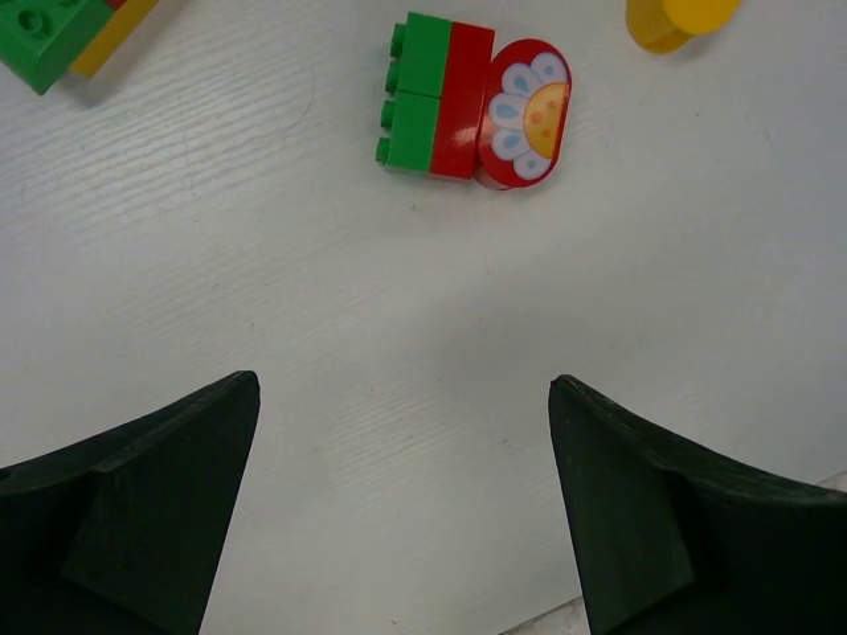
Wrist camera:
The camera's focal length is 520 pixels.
- Would the gripper still be short of the green-on-yellow brick at (53, 33) after advancing 56 mm in the direction it points?
a: No
b: Yes
- b
- Must the end effector translate rightward to align with the green-on-yellow brick at (53, 33)?
a: No
b: Yes
- a
